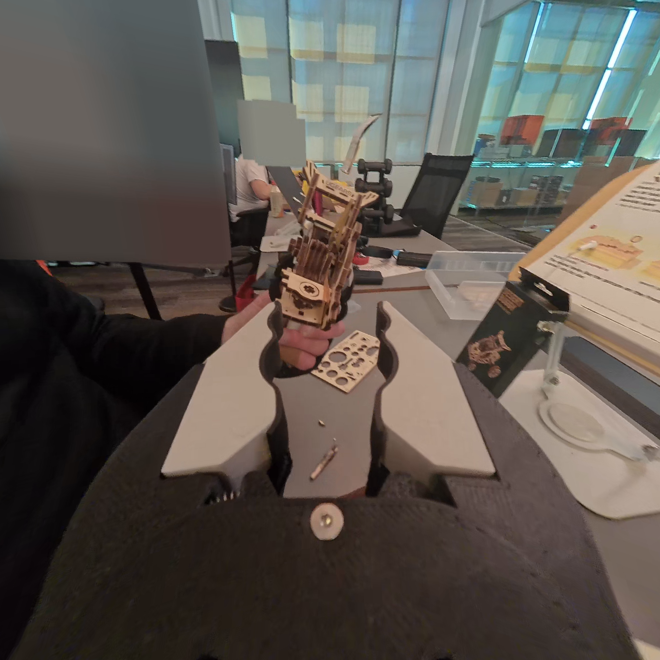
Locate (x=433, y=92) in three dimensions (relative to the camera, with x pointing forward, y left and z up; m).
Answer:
(4.327, -1.614, 3.704)

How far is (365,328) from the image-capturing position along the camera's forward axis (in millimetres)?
609

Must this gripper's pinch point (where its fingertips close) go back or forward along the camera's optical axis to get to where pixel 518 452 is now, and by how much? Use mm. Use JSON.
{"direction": "back", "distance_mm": 87}

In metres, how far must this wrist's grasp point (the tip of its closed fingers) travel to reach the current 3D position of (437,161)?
1.825

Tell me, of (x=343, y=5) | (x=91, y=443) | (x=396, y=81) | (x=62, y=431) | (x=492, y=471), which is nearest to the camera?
(x=492, y=471)

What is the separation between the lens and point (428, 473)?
0.208 ft

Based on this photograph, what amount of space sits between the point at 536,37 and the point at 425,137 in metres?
1.772

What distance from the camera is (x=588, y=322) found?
0.308m

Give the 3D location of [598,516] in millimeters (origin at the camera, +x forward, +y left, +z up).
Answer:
(298, -289, -201)

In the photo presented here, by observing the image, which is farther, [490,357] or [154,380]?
[490,357]

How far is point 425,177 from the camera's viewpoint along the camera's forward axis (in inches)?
67.07

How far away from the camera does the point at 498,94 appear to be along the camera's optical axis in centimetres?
423.7

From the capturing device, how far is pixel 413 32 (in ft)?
12.832

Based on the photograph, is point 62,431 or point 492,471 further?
point 62,431

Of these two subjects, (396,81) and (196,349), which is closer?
(196,349)

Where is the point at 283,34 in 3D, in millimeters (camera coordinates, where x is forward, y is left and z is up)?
(3725, 622, 3975)

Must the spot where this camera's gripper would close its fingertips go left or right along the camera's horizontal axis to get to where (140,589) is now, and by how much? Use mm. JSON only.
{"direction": "left", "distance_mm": 29}

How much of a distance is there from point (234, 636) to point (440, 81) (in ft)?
19.406

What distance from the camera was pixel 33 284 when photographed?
277 millimetres

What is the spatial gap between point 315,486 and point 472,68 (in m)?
5.677

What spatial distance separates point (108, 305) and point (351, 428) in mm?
2487

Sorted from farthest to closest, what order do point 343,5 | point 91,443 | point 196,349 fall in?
point 343,5, point 196,349, point 91,443

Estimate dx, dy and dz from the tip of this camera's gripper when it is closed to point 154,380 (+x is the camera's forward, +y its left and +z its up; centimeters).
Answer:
(19.2, 21.9, -7.7)

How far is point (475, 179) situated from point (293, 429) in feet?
18.330

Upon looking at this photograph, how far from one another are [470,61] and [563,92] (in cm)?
159.9

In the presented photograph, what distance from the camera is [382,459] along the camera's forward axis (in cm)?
7.8

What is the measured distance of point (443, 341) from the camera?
56.8 cm
